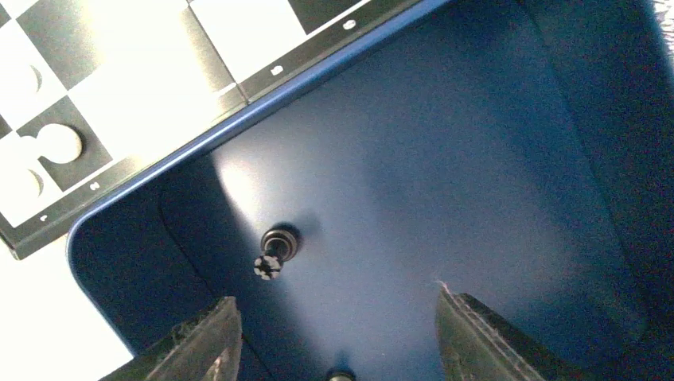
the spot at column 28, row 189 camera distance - 6.0 inches.
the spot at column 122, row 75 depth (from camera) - 5.4 inches.
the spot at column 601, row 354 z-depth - 6.6 inches.
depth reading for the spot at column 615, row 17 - 3.6 inches.
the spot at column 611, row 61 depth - 4.0 inches.
